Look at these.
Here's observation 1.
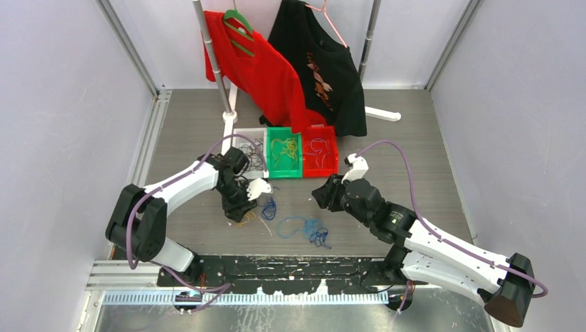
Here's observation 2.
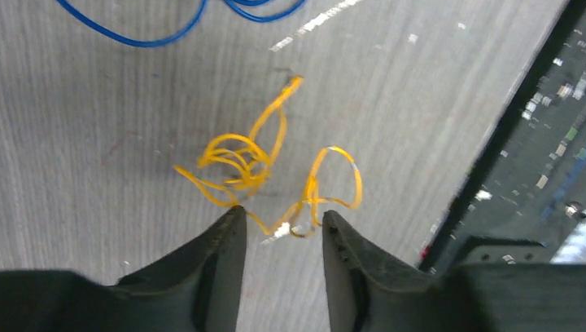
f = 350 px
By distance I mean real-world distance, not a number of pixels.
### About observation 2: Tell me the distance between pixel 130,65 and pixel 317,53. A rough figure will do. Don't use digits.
Seven centimetres

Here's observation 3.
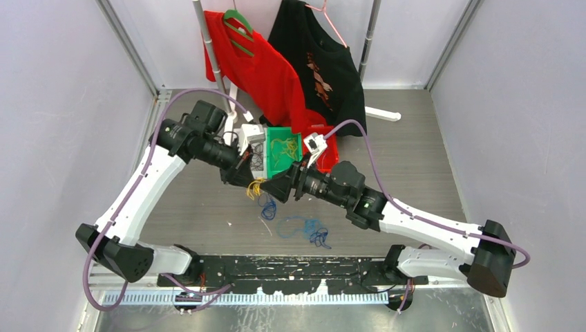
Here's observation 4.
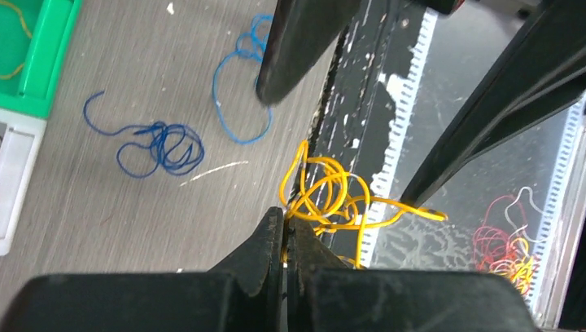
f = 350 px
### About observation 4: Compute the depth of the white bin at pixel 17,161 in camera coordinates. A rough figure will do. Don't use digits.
Twenty-nine centimetres

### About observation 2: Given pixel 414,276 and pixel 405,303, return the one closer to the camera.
Pixel 405,303

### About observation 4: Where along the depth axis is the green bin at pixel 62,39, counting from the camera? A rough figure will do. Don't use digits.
Thirty centimetres

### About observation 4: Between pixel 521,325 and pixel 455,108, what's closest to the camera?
Pixel 521,325

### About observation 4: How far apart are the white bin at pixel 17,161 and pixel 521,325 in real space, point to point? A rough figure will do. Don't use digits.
Thirty-six centimetres

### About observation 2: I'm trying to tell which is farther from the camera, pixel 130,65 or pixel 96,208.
Pixel 96,208

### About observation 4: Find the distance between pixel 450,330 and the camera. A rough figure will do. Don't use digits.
Three centimetres

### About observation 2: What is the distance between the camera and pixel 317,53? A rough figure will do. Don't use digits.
Fifteen centimetres

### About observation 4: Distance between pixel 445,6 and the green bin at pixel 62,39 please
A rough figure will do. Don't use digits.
Thirty centimetres

